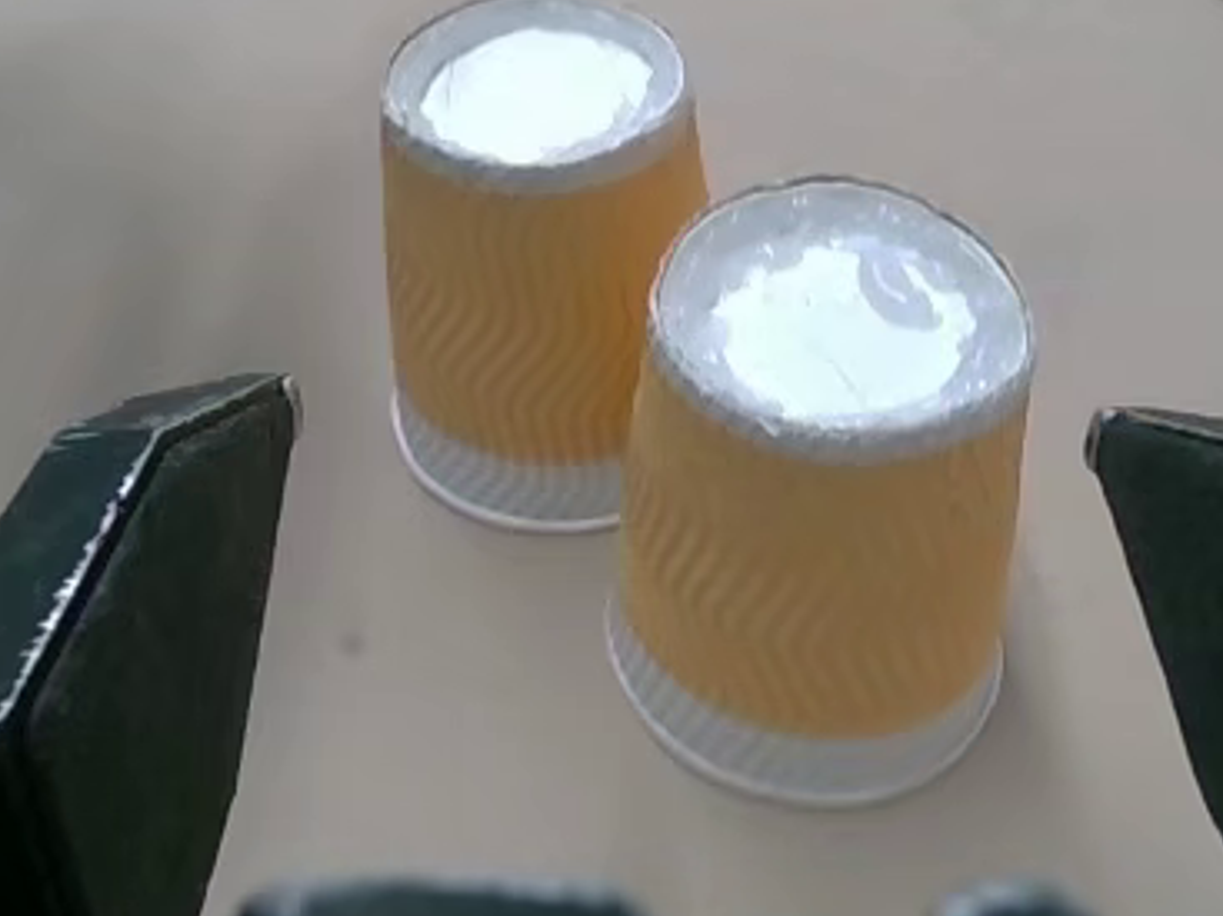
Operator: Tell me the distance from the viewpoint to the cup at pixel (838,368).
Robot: 18.3 cm
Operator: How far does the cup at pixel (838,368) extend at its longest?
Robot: 10.2 cm
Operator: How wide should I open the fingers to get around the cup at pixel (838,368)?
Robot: 5.8 cm
